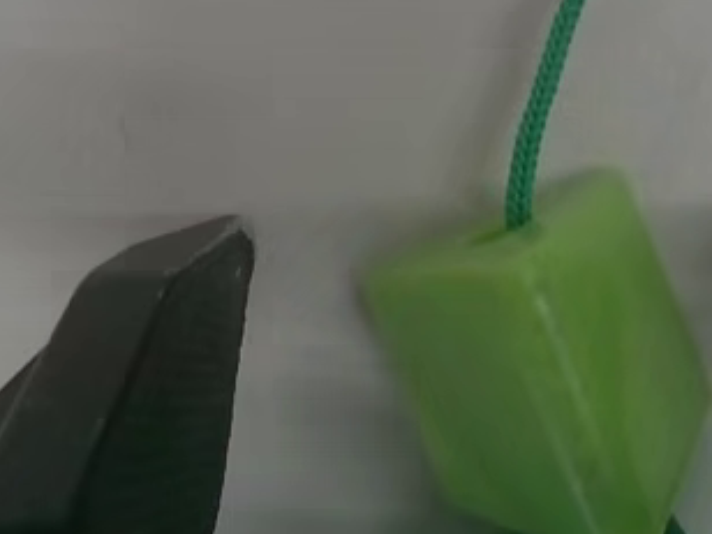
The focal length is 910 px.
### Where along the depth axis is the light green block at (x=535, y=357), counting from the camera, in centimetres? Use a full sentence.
Judging by eye, the light green block at (x=535, y=357) is 7.9 cm from the camera.

